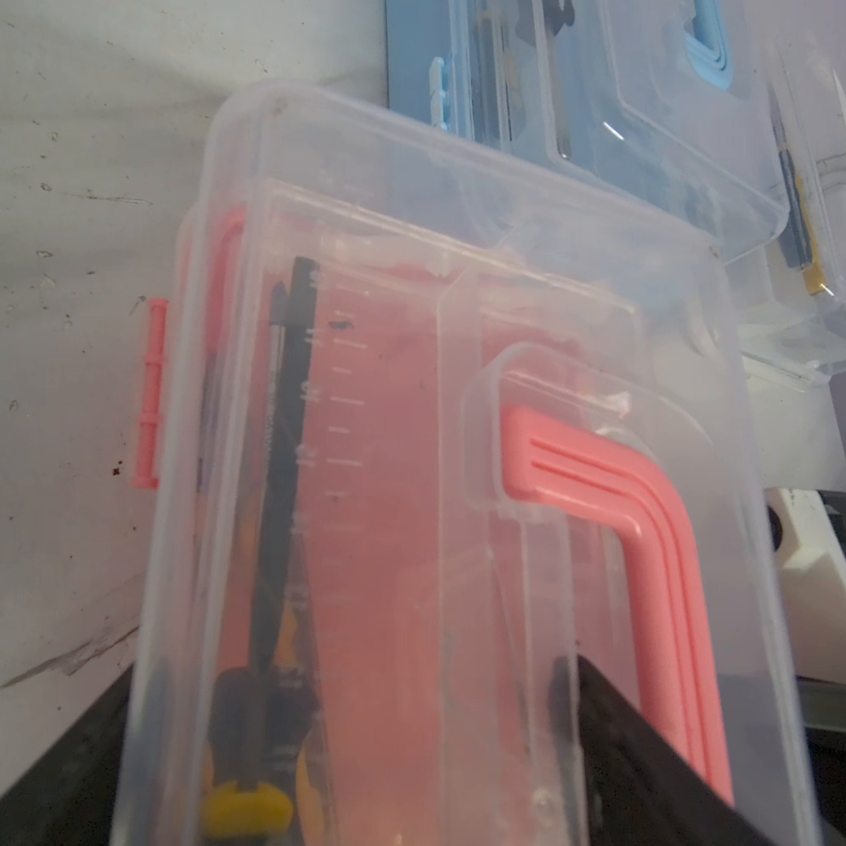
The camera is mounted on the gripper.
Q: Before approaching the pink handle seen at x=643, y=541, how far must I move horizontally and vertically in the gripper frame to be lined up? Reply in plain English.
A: Move the gripper 5.6 cm to the right and 2.3 cm up.
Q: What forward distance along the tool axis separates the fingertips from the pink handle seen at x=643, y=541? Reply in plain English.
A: 1.3 cm along the approach axis.
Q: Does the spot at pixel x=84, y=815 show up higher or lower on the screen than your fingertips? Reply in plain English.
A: In the image, the spot at pixel x=84, y=815 appears lower than the fingertips.
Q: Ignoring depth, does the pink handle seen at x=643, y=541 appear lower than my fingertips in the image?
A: No.
